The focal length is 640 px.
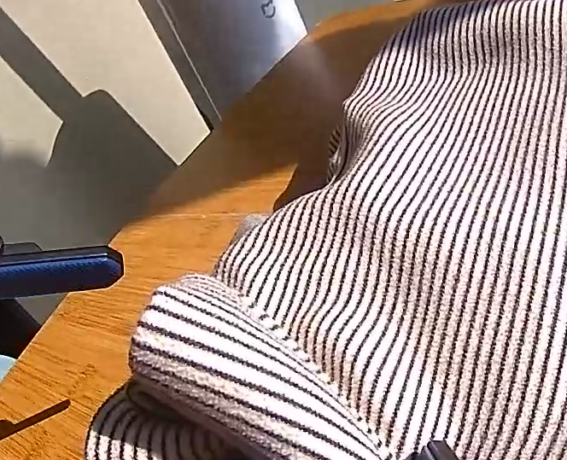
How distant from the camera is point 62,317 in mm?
364

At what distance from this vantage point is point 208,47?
0.54 m

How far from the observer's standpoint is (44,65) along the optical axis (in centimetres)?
68.3

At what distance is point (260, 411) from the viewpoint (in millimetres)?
123

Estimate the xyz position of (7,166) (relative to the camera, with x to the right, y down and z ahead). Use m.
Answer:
(-0.318, -0.080, 0.686)

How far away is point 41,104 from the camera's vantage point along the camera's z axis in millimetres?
693

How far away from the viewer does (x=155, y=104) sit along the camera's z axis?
0.78 m

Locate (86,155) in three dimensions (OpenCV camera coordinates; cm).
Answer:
(-23.7, -9.3, 74.2)

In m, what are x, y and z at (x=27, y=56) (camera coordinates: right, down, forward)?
(-0.292, -0.203, 0.669)

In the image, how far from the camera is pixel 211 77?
569 millimetres

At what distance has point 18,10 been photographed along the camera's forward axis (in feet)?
2.13

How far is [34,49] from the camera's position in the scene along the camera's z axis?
67.2cm
